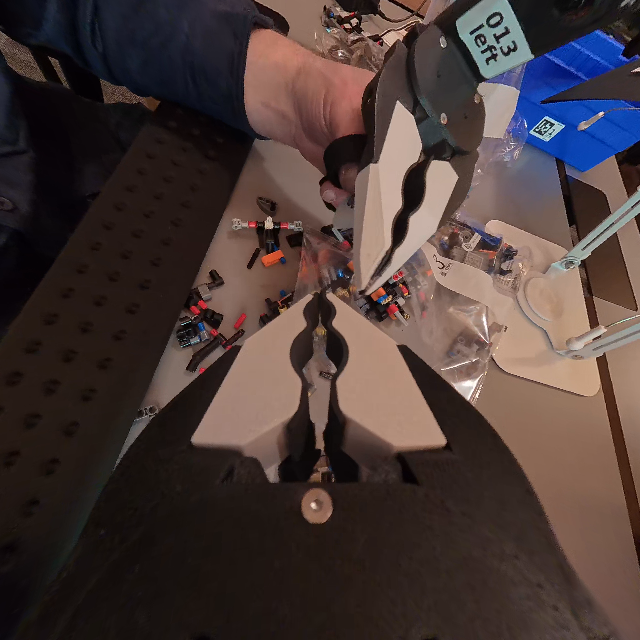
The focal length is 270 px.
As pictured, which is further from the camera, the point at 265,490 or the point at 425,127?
the point at 425,127

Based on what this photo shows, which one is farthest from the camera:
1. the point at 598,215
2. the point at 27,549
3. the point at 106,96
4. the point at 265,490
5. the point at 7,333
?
the point at 106,96

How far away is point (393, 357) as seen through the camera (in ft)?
0.30

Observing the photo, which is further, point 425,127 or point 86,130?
point 86,130

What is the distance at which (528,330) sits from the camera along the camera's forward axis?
1.111 feet

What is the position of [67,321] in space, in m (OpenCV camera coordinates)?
(-0.182, 0.001, 0.194)

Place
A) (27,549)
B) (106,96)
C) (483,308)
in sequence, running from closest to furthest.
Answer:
1. (27,549)
2. (483,308)
3. (106,96)

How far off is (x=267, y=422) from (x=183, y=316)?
0.613ft

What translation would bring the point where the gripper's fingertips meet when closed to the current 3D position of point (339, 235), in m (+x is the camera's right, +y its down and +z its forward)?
(0.020, -0.074, 0.129)

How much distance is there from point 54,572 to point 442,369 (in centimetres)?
31.0

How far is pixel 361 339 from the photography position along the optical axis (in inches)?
3.85

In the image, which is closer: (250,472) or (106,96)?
(250,472)

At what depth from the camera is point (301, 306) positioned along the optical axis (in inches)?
4.62

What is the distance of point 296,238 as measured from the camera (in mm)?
288

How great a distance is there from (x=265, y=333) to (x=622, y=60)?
85.5 centimetres

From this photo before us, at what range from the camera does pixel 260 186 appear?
11.92 inches

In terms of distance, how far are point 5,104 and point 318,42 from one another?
1.313 feet

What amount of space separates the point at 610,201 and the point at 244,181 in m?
0.67

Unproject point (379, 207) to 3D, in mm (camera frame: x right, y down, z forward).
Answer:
(31, -59, 140)

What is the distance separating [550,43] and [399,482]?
8.51 inches

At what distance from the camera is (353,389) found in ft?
0.26

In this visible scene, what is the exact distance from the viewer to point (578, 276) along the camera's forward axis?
40.0 cm

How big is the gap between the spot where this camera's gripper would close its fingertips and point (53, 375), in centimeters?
19.0

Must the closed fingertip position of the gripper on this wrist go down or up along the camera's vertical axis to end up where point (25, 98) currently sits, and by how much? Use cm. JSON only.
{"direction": "up", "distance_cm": 23.4}

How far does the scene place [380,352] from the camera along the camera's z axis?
0.09 meters

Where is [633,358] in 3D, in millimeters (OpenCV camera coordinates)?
(443, 54, 380)

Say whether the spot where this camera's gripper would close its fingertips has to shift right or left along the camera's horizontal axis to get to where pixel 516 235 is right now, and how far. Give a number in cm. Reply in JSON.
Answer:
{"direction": "right", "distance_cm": 28.9}
